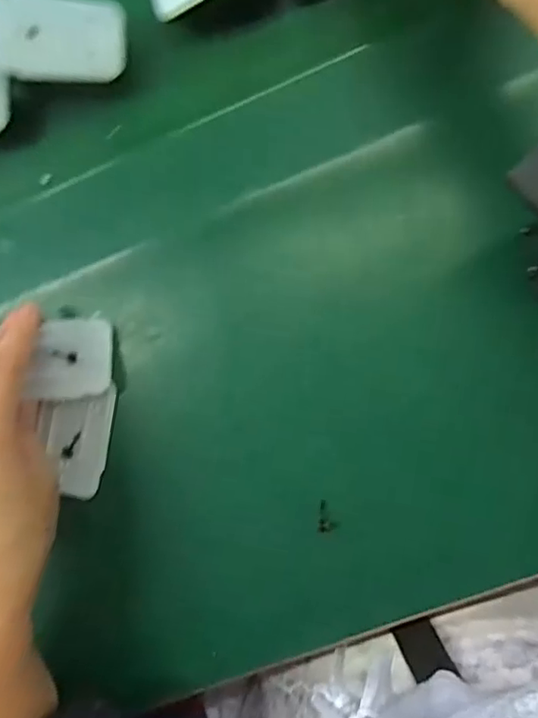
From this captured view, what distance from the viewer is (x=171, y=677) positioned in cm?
33.6

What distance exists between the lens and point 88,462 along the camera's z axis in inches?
13.32

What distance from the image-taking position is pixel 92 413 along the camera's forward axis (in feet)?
1.112

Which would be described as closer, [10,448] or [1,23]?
[10,448]

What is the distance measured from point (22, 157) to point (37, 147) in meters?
0.010

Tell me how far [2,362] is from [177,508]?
129 mm

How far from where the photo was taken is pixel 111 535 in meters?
0.340

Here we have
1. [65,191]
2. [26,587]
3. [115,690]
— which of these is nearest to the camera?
[26,587]

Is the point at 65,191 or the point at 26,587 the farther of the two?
the point at 65,191

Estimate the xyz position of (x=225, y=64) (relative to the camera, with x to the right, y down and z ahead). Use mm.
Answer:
(-25, -169, 356)

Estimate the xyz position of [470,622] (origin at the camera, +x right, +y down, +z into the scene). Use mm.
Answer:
(115, 151, 330)

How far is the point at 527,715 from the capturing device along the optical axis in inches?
9.41

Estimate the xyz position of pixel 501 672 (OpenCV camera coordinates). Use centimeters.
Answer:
(12.4, 16.7, 30.6)

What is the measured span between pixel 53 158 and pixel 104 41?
7.2cm

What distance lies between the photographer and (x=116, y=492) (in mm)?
344

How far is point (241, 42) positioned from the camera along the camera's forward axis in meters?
0.353

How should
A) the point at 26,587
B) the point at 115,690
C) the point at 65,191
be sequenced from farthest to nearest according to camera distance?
the point at 65,191
the point at 115,690
the point at 26,587

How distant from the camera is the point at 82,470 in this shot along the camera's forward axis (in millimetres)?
337

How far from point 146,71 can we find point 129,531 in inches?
10.31

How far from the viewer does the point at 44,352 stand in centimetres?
34.0

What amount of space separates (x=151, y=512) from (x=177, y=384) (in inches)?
3.06

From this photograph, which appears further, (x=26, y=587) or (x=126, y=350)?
(x=126, y=350)

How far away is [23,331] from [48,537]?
10.7 centimetres
